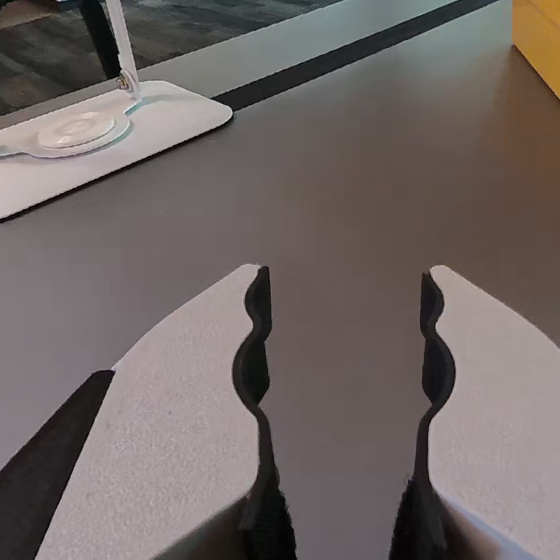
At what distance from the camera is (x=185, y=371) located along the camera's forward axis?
0.309 ft

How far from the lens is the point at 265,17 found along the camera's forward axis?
347.2cm

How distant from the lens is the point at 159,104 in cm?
51.6

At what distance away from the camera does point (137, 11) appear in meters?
4.098

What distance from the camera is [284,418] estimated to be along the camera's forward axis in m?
0.219

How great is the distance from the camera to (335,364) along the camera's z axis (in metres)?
0.236

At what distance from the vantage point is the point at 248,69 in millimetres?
571
